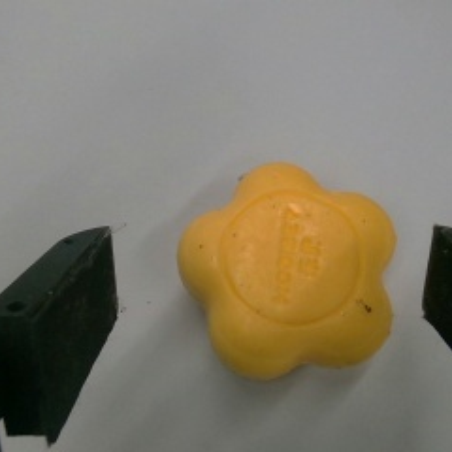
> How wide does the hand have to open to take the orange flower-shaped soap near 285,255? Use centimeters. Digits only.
6.0
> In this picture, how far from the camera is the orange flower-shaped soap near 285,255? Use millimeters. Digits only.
112
